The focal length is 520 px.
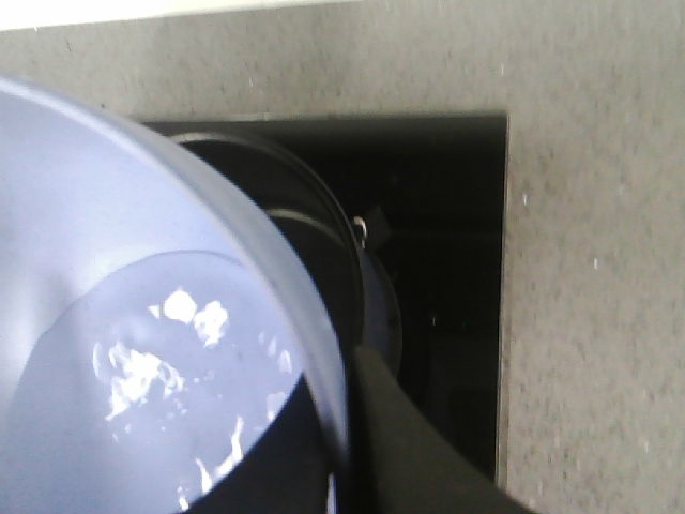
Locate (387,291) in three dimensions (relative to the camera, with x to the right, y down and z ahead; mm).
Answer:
(27, 30, 345)

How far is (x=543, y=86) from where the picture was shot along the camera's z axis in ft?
1.232

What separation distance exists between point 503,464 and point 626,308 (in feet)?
0.386

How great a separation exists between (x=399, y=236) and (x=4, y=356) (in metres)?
0.250

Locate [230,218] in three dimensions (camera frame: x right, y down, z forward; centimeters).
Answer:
(-2.4, -0.6, 11.0)

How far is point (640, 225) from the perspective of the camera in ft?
1.088

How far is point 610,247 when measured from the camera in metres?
0.332

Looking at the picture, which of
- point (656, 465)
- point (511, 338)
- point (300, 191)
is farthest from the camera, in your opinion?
point (511, 338)

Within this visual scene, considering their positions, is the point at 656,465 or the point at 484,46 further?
the point at 484,46

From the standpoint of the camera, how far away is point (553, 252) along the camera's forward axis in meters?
0.340

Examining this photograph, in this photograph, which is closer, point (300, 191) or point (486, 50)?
point (300, 191)

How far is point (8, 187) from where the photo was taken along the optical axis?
145 millimetres

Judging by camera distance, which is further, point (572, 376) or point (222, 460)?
point (572, 376)

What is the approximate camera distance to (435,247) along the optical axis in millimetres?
355

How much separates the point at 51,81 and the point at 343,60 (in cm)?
28.5

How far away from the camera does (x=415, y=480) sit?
2.65 inches

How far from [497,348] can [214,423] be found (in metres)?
0.223

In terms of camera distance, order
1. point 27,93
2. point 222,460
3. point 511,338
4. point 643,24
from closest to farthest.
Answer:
1. point 27,93
2. point 222,460
3. point 511,338
4. point 643,24

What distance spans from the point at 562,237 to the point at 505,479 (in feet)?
0.501

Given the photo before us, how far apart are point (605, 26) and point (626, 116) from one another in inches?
2.86

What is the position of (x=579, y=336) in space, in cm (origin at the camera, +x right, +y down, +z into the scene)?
(14.0, 5.5, 31.8)

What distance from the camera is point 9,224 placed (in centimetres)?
15.2

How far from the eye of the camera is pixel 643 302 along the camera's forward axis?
1.033ft
